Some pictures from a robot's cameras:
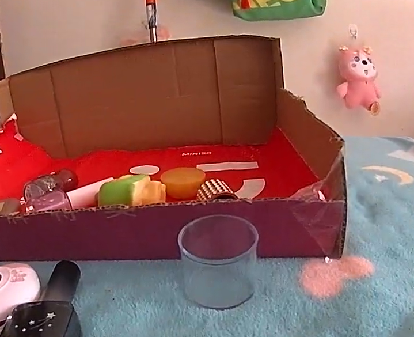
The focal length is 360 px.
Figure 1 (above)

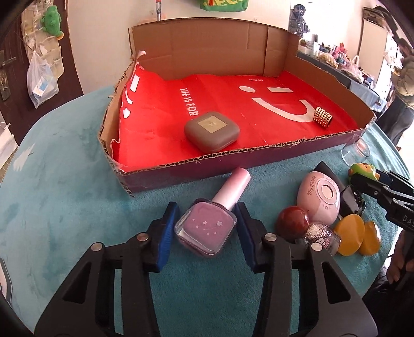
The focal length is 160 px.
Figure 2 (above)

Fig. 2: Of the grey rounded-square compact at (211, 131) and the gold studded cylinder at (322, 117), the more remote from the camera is the gold studded cylinder.
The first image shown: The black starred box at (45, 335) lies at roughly 4.9 inches from the camera.
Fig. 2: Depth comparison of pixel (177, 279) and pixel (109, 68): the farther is pixel (109, 68).
